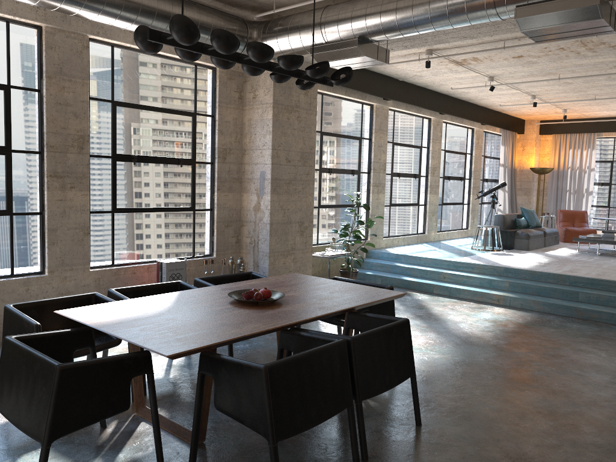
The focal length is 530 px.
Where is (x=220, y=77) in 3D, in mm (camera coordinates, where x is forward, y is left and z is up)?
(7082, 1162, 2040)

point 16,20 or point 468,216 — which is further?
point 468,216

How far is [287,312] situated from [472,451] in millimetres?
1491

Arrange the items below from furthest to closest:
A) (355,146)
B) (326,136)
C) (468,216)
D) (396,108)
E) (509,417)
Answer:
(468,216) > (396,108) > (355,146) > (326,136) > (509,417)

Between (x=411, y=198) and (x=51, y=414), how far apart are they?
9.46 m

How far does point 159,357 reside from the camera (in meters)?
4.99

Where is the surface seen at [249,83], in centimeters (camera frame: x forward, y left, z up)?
(733, 81, 202)

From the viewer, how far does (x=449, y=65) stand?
8.77 meters

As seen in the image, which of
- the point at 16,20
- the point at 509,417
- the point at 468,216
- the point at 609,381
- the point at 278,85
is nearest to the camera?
the point at 509,417

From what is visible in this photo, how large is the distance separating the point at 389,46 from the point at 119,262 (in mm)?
4096

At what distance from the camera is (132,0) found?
5246 millimetres

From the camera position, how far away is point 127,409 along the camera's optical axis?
2.92 m

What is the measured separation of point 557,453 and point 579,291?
14.7 ft

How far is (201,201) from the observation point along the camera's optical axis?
710 centimetres

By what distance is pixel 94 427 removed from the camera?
11.7 feet

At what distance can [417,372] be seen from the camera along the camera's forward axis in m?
4.80

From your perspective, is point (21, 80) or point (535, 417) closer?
point (535, 417)

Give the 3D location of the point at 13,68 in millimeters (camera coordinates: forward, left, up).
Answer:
(5231, 2887, 1595)

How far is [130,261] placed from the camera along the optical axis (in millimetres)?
6369

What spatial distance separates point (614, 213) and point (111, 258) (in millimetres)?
13377

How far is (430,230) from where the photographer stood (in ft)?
39.0

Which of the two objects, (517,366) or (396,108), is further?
(396,108)

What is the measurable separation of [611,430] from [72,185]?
5377mm
